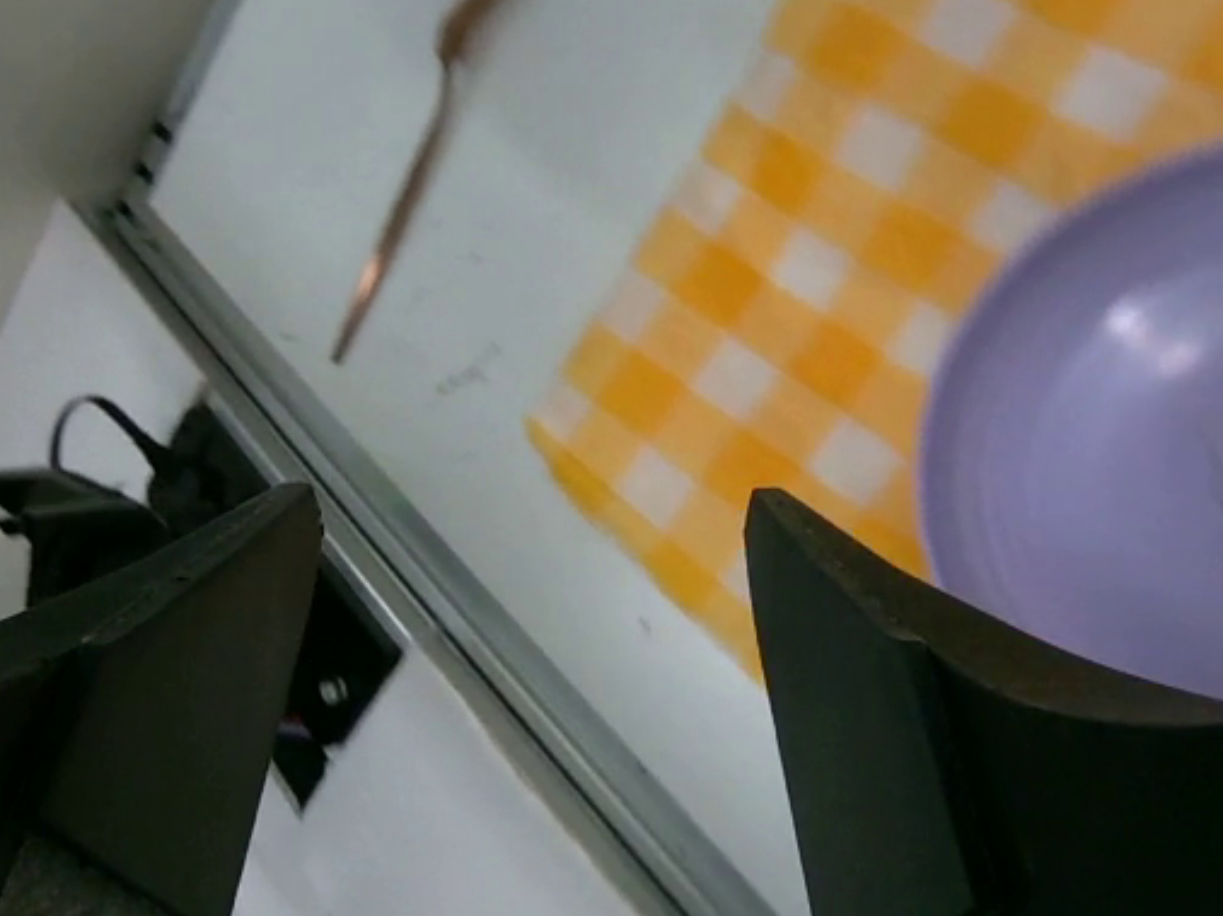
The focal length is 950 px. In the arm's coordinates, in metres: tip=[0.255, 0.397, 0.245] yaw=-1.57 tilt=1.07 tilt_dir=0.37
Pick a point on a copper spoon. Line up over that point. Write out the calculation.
Copper spoon: at (472, 13)
Going straight down, the gripper lands at: (895, 485)
Gap right in the picture ≈ -0.186 m
Gap up in the picture ≈ 0.217 m
Picture right, in the arm's axes = (cos(yaw), sin(yaw)) = (cos(-1.57), sin(-1.57)) = (0.001, -1.000)
Picture up, in the arm's axes = (-sin(yaw), cos(yaw)) = (1.000, 0.001)
Move = gap right · picture right + gap up · picture up = -0.186 · (0.001, -1.000) + 0.217 · (1.000, 0.001) = (0.217, 0.186) m
Target = tip + move = (0.255, 0.397) + (0.217, 0.186) = (0.472, 0.583) m
Length of the move = √(0.217² + 0.186²) = 0.286 m
Lined up before moving (within 0.02 m)? 0.286 ≥ 0.02, so no
